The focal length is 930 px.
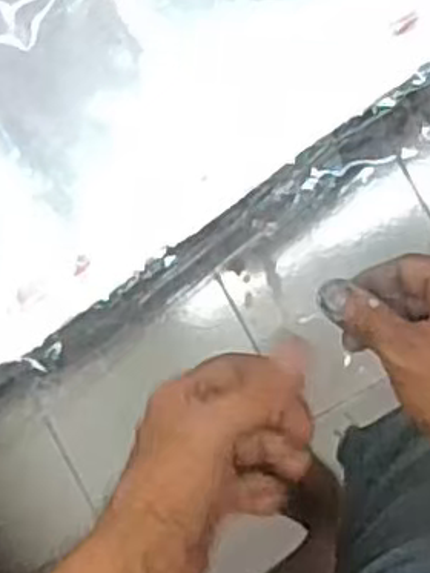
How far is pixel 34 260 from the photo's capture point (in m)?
0.463

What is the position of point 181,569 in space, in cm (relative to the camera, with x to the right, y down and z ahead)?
(-1.3, 11.9, 41.3)

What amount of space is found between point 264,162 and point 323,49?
0.207 feet

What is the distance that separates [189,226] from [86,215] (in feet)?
0.166

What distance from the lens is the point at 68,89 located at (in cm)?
46.0

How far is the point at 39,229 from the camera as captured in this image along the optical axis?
463 millimetres

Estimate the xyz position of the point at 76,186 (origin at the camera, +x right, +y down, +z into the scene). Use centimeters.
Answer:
(-6.8, -5.0, 46.6)

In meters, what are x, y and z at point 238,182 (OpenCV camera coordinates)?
(0.012, -0.053, 0.469)

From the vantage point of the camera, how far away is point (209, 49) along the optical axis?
1.516 ft

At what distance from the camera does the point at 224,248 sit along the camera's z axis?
1.582 ft

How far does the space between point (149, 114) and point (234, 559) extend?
80.4 cm

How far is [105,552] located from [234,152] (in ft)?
0.645

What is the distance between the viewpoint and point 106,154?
18.39 inches

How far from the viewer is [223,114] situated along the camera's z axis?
467 millimetres

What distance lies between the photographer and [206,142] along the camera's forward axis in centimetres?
46.9

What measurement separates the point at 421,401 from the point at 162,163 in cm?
17.2

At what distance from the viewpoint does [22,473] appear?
95.0cm
